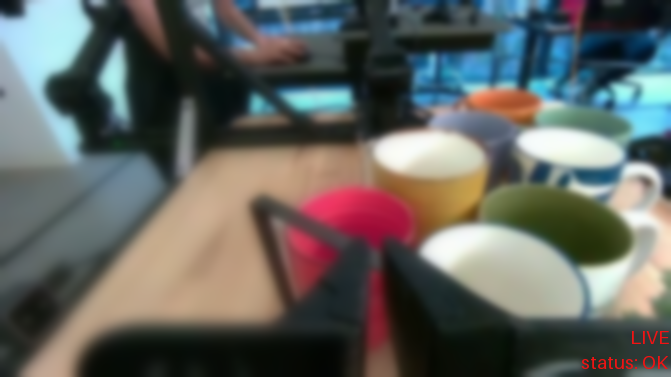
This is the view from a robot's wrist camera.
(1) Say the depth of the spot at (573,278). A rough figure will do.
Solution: Depth: 17 cm.
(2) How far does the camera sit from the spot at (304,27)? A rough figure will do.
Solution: Maybe 288 cm.
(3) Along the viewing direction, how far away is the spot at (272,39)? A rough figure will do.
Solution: 108 cm or so.
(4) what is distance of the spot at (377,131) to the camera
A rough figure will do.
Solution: The spot at (377,131) sits about 67 cm away.
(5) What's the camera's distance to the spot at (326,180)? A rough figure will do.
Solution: 57 cm from the camera.
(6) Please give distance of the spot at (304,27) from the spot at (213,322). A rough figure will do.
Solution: approx 292 cm
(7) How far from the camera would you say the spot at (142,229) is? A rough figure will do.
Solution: 50 cm, roughly.
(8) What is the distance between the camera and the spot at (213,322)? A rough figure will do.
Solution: Somewhere near 35 cm.
